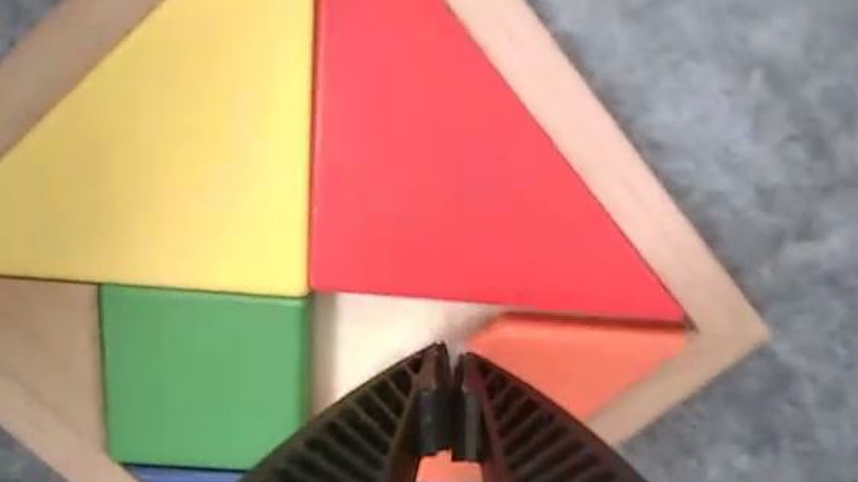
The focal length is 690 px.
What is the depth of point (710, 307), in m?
0.131
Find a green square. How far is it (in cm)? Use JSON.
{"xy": [205, 368], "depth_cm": 12.6}
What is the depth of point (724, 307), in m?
0.131
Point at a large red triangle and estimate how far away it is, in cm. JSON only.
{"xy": [446, 199], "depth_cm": 12.1}
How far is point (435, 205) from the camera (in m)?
0.121
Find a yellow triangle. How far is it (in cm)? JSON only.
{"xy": [164, 176], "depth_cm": 11.6}
